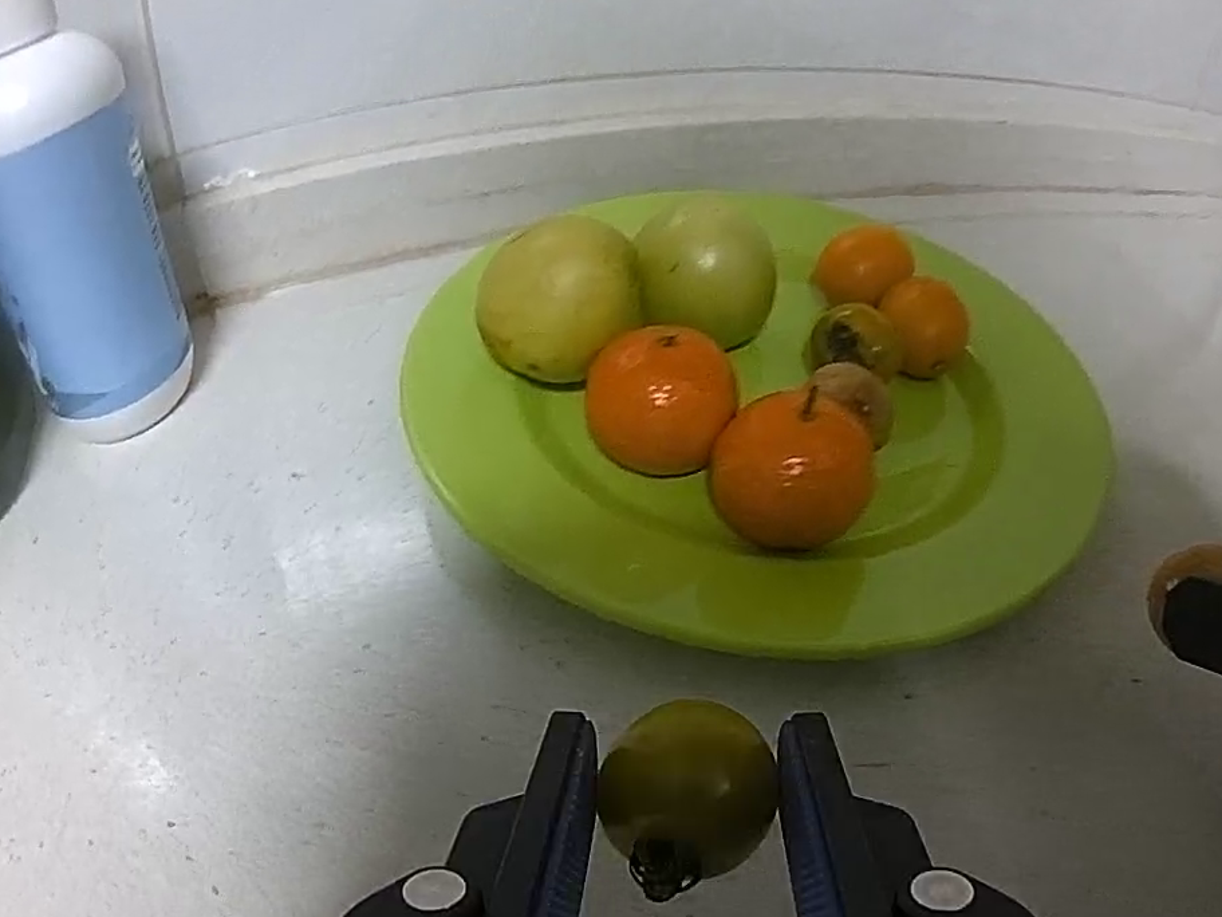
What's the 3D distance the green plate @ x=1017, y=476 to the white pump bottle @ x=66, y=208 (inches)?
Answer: about 11.4 in
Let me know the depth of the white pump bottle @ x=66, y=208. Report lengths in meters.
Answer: about 0.171 m
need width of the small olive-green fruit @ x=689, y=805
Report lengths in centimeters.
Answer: about 2.7 cm
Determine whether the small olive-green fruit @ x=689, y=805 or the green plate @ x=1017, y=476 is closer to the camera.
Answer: the small olive-green fruit
